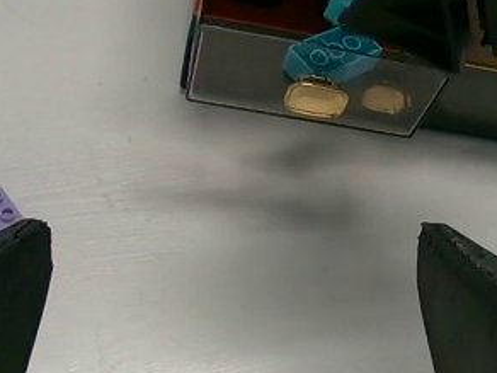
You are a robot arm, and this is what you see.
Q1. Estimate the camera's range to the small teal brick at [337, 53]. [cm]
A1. 42 cm

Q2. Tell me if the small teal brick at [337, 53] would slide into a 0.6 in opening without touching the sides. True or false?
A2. false

